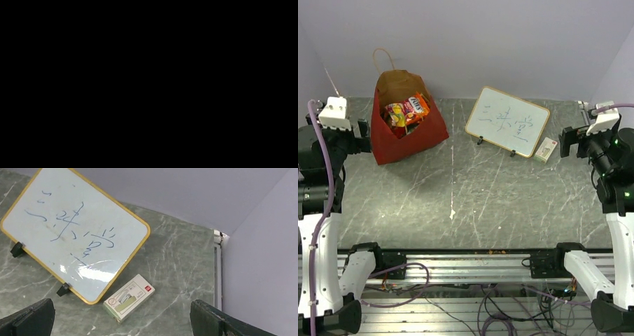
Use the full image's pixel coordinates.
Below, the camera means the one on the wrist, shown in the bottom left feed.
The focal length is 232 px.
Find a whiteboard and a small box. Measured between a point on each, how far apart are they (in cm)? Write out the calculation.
Whiteboard: pixel (74, 230), depth ≈ 50.7 cm
Small box: pixel (129, 298), depth ≈ 50.3 cm
Offset across the image ≈ 19.1 cm
Depth offset = 50.7 - 50.3 = 0.4 cm
Total distance = sqrt(offset across the image^2 + depth offset^2) = sqrt(19.1^2 + 0.4^2) = 19.1 cm
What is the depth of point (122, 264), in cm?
48.7
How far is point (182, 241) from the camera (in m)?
0.663
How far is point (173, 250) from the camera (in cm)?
64.0
